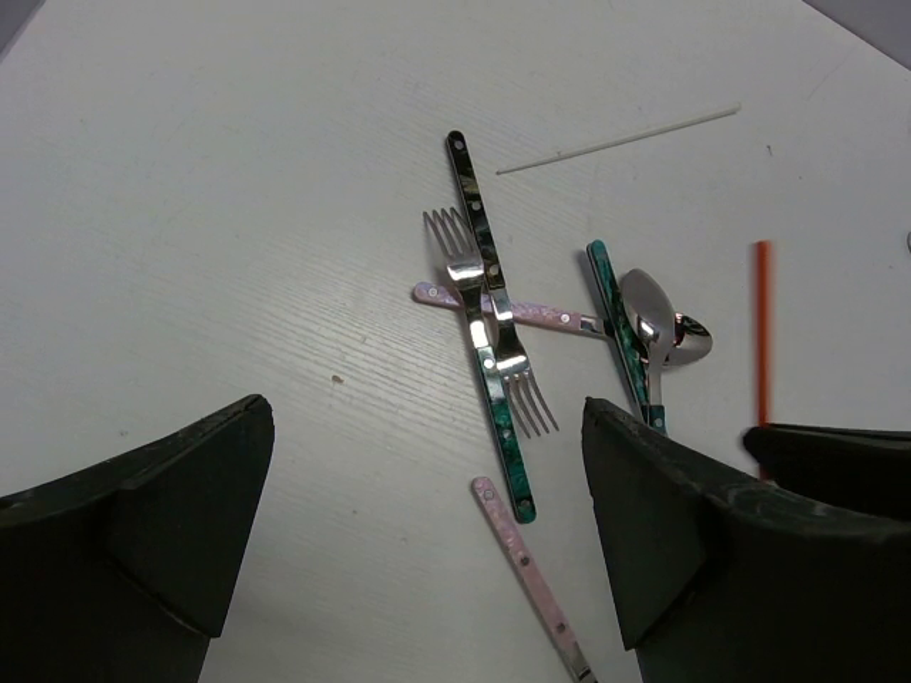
<question>The pale thin strip near (732,110): still ahead of the fingertips after they advance 0.17 m in the direction they face?
[A] No [B] Yes</question>
<answer>[B] Yes</answer>
<question>The spoon near (649,312): still ahead of the fingertips after they advance 0.083 m in the direction they face?
[A] No [B] Yes</question>
<answer>[B] Yes</answer>
<question>is the pale thin strip near (732,110) on the gripper's right side
[A] Yes [B] No</question>
<answer>[A] Yes</answer>
<question>Relative to my gripper, is the spoon near (649,312) on the left or the right?
[A] right [B] left</question>
<answer>[A] right</answer>
